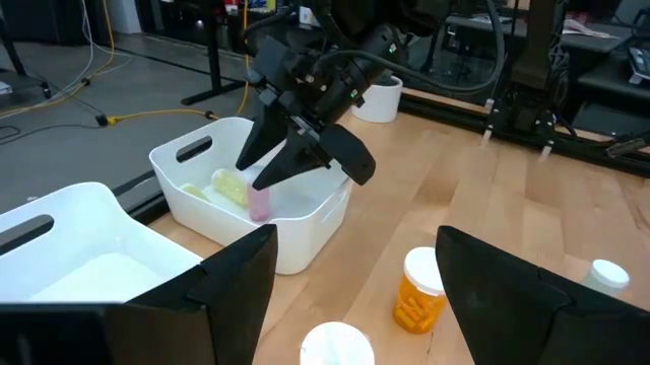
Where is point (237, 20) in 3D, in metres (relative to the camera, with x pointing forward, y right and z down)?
(2.216, -0.616, -1.125)

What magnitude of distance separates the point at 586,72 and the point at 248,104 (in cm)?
251.2

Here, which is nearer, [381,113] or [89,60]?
[381,113]

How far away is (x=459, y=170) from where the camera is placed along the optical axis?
526 mm

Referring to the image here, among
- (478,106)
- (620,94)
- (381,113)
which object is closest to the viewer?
(381,113)

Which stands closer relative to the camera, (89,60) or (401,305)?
(401,305)

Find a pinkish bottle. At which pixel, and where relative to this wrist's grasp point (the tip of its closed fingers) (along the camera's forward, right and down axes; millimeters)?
(260, 201), offset (252, -84, -3)

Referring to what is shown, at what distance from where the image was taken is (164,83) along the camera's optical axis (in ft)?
10.220

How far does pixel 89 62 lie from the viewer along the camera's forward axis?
11.201 ft

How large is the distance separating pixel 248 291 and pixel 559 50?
66.2cm

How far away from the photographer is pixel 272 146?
1.194 feet

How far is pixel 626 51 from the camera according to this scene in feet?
3.362

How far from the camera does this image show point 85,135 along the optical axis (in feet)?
7.281

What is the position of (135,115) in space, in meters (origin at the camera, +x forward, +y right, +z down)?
(2.522, -1.487, -0.552)

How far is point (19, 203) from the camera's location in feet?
5.327

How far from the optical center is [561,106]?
2.024 ft

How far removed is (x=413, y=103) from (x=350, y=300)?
530 millimetres

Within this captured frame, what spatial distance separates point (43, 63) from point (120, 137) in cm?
198.4
